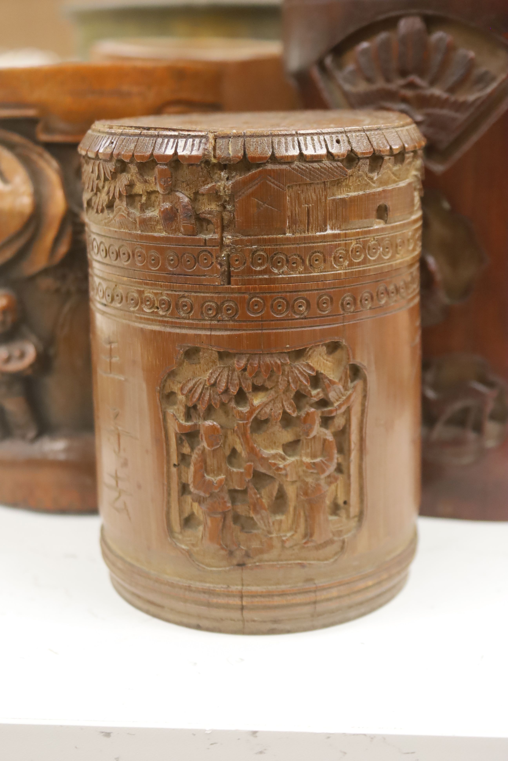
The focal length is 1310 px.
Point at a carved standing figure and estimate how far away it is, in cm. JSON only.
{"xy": [215, 485], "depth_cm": 38.8}
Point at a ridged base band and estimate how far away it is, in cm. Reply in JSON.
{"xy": [259, 601], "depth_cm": 39.8}
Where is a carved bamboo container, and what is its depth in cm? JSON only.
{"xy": [254, 362], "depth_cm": 37.9}
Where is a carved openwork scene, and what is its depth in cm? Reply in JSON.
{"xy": [264, 453], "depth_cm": 38.5}
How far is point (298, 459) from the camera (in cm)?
38.8
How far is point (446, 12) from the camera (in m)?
0.427
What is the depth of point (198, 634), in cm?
40.6
